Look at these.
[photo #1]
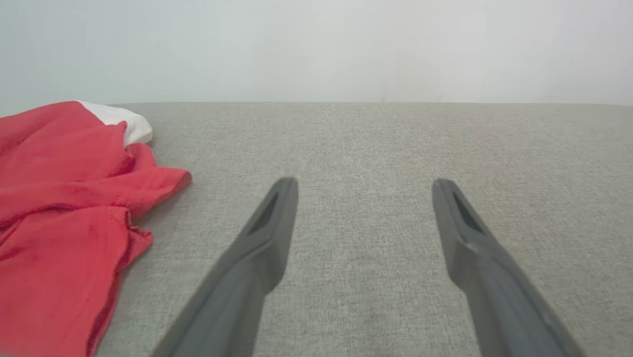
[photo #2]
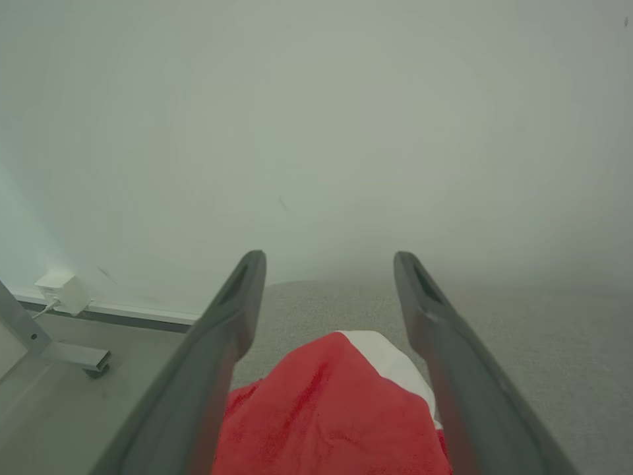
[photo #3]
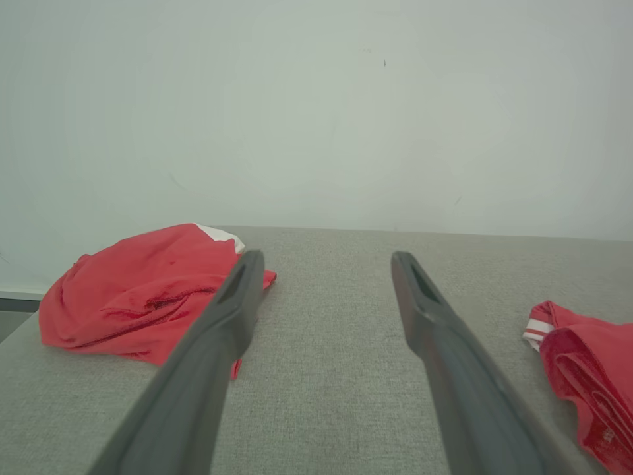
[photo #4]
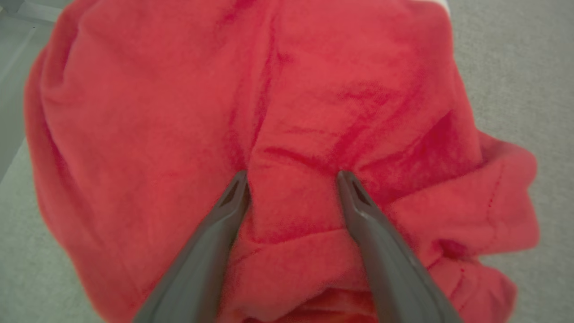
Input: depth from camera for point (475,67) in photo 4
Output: About 10.6 centimetres.
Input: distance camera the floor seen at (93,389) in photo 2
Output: About 61.7 centimetres.
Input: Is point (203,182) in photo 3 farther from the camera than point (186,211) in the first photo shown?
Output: Yes.
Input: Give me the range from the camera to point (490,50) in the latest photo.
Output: About 11.0 centimetres.
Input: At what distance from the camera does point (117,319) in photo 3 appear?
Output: About 24.6 centimetres.
